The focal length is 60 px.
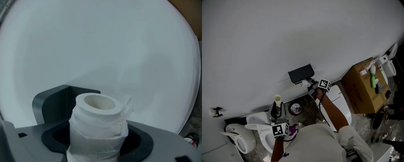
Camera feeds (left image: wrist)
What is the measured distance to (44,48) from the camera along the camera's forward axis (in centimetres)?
12.6

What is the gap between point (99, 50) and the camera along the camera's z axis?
0.433 feet

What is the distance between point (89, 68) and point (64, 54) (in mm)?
75

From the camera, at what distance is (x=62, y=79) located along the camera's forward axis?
0.455ft

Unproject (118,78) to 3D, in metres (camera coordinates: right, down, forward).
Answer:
(0.040, -0.006, 0.142)

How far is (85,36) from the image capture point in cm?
12.7

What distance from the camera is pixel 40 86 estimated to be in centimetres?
13.6

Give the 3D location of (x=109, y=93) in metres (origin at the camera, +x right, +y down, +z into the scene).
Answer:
(0.020, 0.029, 0.145)

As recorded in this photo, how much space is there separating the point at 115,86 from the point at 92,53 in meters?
0.09

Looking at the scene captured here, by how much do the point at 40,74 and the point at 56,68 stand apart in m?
0.06

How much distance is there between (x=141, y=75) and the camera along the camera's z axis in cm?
14.1

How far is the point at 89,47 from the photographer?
131 millimetres

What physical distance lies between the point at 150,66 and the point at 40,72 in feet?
1.01

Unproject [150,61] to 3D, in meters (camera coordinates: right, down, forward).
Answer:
(0.131, -0.054, 0.137)

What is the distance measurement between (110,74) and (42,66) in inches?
7.36

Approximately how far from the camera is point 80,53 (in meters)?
0.13

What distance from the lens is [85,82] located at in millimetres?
142

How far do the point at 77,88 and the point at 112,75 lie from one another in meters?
0.09
